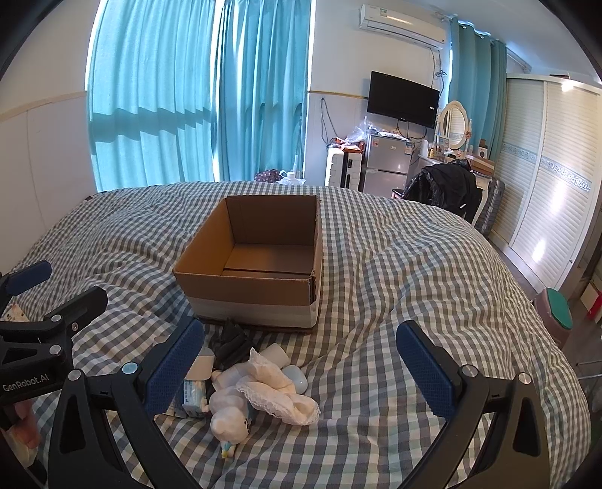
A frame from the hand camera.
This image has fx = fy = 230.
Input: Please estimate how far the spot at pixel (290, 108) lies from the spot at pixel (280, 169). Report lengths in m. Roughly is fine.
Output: It's about 0.69 m.
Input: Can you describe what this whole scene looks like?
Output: It is a bedroom seen over a bed with a rumpled checked cover, with an open brown box and a small pile of mixed items on it. Dark gripper jaws reach in from the bottom and left edges. Behind the bed are bright turquoise curtains, a wall-mounted TV, an air conditioner and a white sliding-door wardrobe.
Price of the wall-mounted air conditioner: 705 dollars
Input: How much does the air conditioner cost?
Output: 705 dollars
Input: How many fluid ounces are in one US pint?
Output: 16 fluid ounces
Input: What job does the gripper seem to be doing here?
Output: It seems to be getting ready to pack the loose items on the bed into the box.
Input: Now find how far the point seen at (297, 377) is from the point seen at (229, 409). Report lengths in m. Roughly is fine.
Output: Looks like 0.09 m.
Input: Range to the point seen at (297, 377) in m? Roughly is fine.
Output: Approximately 0.25 m.
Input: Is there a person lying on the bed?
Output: No, nobody is lying there.
